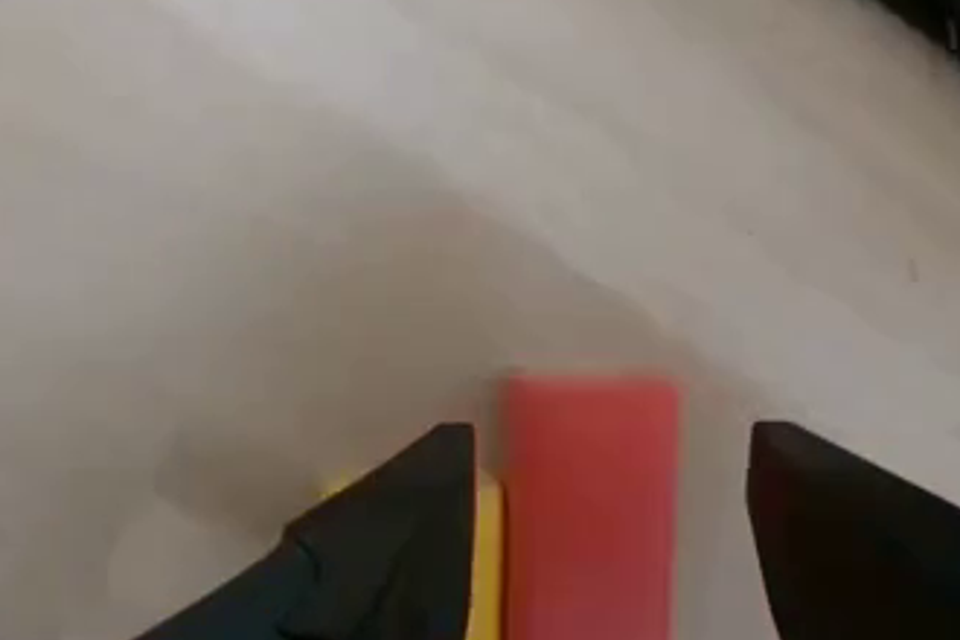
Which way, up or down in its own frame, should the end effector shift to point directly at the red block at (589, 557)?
down
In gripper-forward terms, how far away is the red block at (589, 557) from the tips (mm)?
21 millimeters
